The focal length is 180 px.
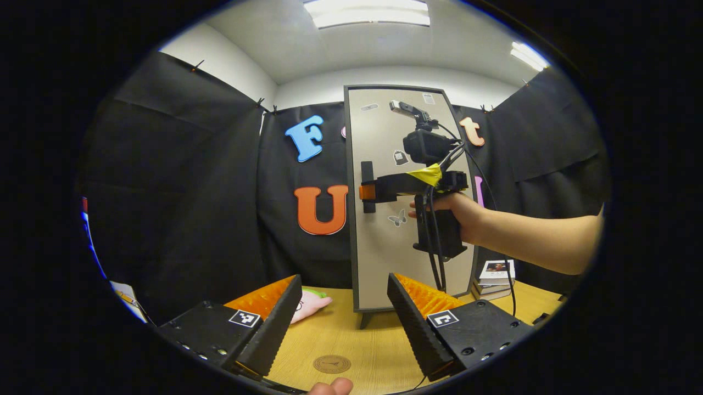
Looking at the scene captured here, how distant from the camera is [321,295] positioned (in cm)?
58.5

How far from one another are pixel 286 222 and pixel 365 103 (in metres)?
0.762

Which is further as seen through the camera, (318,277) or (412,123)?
(318,277)

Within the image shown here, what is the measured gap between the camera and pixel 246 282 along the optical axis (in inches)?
28.87

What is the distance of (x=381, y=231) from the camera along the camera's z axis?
446 millimetres

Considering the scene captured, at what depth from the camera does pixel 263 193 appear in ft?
3.054

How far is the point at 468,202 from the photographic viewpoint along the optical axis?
0.711 feet

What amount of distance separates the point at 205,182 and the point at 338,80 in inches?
64.64

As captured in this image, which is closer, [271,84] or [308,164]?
[308,164]

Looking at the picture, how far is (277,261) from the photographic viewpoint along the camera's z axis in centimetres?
90.9

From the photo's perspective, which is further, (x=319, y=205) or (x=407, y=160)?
(x=319, y=205)

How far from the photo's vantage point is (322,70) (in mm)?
1460

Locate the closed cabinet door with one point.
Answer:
[409, 241]

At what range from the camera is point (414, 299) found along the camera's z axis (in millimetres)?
102

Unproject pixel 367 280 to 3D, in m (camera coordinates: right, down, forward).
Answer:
(0.047, 0.255, 0.434)

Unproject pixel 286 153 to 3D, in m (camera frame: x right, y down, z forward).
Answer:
(-0.383, -0.315, 0.988)

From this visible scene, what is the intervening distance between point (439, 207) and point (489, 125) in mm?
1315

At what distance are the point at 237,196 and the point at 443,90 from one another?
3.603 feet

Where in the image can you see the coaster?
(332,364)
